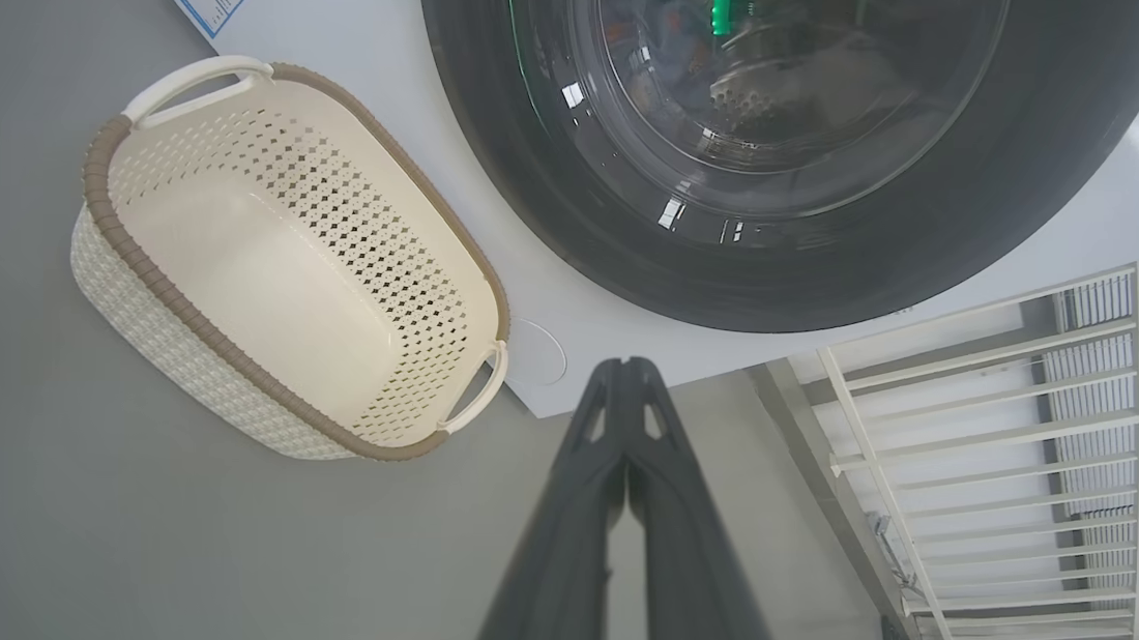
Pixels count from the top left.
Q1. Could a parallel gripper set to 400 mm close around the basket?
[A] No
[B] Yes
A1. B

